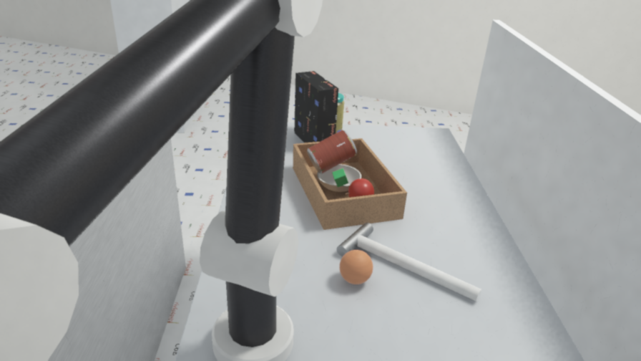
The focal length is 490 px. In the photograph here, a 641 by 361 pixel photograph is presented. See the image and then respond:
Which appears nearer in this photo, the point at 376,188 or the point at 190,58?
the point at 190,58

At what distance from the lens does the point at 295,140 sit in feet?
5.023

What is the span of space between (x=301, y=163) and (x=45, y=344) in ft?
3.250

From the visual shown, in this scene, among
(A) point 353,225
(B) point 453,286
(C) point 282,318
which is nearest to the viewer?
(C) point 282,318

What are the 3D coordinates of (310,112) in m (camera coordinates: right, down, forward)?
(-0.028, -0.199, 1.428)

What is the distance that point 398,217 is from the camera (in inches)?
46.18

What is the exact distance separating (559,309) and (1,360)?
3.503 ft

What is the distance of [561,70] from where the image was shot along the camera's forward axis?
3.553 feet

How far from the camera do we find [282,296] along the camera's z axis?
36.77 inches

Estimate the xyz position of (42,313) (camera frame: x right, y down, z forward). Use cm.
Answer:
(-16.2, 7.7, 28.6)

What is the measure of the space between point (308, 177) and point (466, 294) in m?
0.466

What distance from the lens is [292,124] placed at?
163.0 cm

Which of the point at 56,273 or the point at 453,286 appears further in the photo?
the point at 453,286

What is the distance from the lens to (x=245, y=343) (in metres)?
0.781

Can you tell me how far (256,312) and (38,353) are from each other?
1.558 ft

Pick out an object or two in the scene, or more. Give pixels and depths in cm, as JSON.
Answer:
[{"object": "can", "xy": [332, 151], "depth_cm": 122.9}, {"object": "block", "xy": [340, 177], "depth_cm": 120.3}, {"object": "ball", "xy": [355, 266], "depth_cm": 93.6}, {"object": "box", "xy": [315, 107], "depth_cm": 139.5}]

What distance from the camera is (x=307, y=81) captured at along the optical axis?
1.415m

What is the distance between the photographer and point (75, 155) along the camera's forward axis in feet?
1.057
